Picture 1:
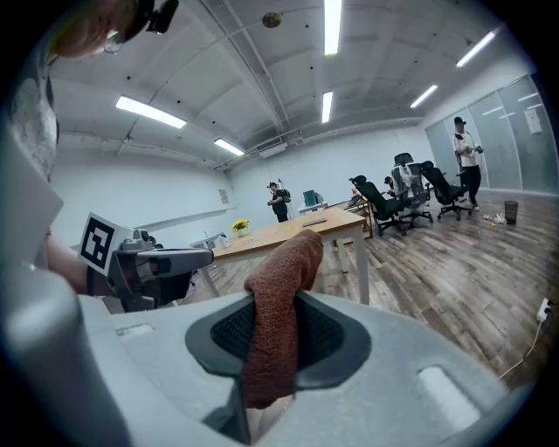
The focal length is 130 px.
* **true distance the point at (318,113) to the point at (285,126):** 1.21 metres
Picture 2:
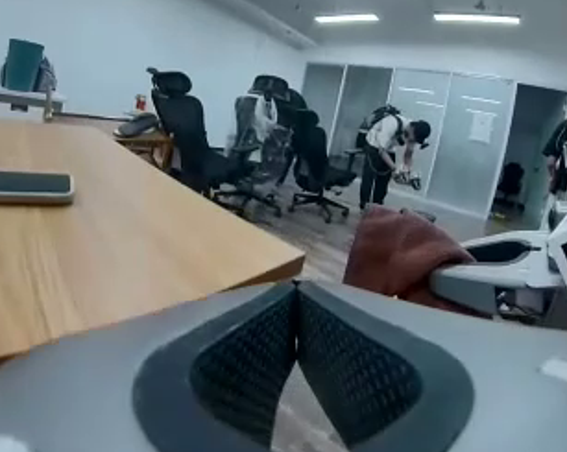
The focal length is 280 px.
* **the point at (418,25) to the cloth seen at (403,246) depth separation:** 3.61 metres
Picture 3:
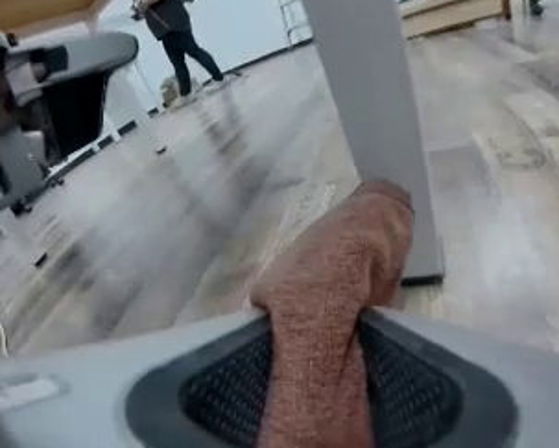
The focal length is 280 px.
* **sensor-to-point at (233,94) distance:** 1.86 metres
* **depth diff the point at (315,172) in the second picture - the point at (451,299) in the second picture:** 2.32 metres
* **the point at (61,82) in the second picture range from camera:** 2.66 metres
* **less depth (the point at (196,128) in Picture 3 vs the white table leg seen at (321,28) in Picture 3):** the white table leg seen at (321,28) in Picture 3
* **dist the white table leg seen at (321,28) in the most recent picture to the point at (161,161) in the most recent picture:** 1.12 metres
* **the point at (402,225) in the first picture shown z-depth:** 1.69 metres
